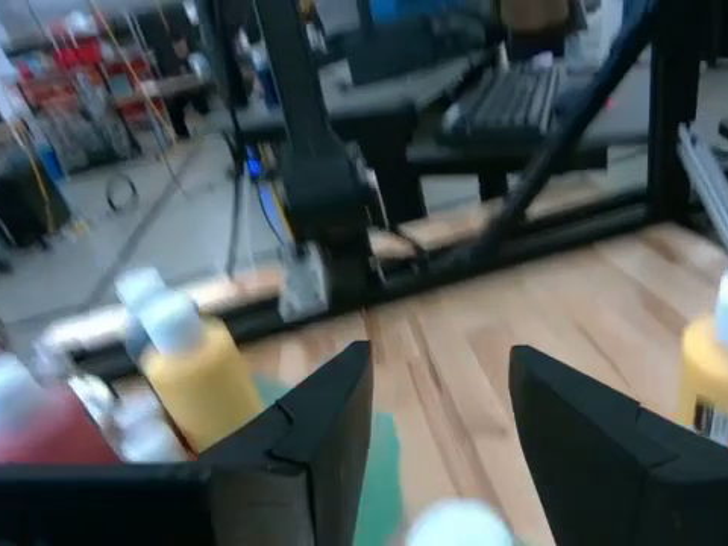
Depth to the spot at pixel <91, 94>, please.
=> Around 178.5 inches.
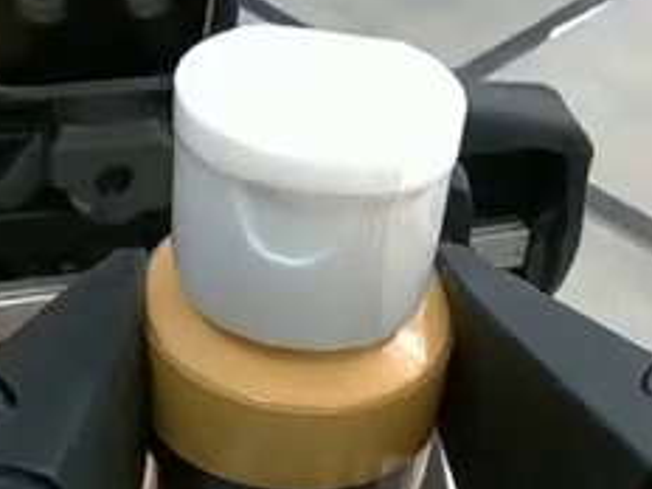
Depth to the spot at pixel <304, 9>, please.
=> Around 103.6 inches.
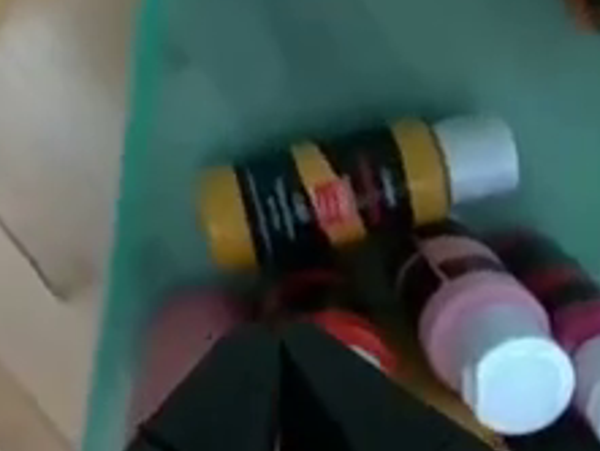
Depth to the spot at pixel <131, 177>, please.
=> Around 11.7 inches.
